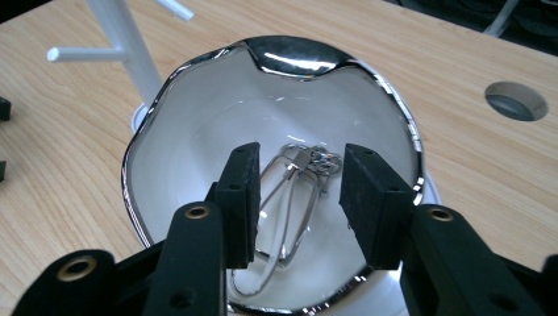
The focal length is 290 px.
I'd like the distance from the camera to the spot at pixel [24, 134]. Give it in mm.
259 millimeters
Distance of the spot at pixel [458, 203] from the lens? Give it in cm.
20.3 centimeters
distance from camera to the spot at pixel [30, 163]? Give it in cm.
24.1 centimeters
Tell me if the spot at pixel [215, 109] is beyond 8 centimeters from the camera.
Yes
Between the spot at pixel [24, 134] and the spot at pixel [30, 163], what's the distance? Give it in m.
0.039 meters
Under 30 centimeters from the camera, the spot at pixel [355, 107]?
Yes
